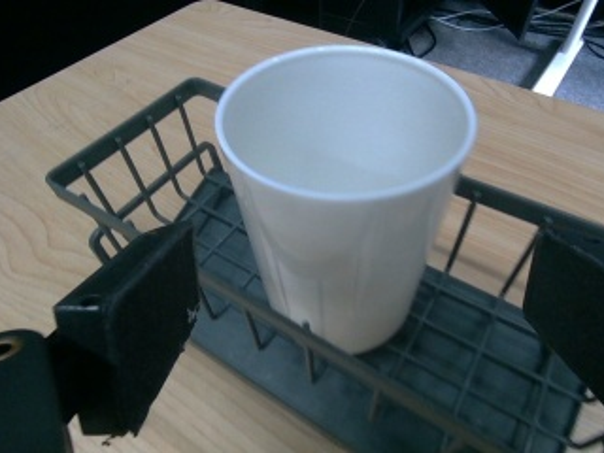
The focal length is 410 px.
Query: In terms of depth, which comes first from the camera: the spot at 189,191 or the spot at 174,36?
Result: The spot at 189,191
Query: Depth estimate for the spot at 274,387, please. I need it in cm.
Result: About 20 centimeters
Query: whats closer to the camera the spot at 321,335 or the spot at 221,74
Result: The spot at 321,335
Query: Say which is nearer to the lens: the spot at 344,199 or the spot at 285,133.
Result: The spot at 344,199
Query: Please determine how far apart the spot at 344,199 and the spot at 221,74 are. I need it in cm.
Result: About 36 centimeters
